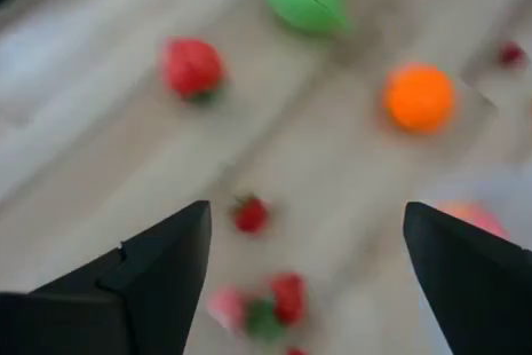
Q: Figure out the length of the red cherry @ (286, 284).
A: Roughly 3.1 cm
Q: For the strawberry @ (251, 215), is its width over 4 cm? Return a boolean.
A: False
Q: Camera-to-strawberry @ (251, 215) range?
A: Roughly 25.3 cm
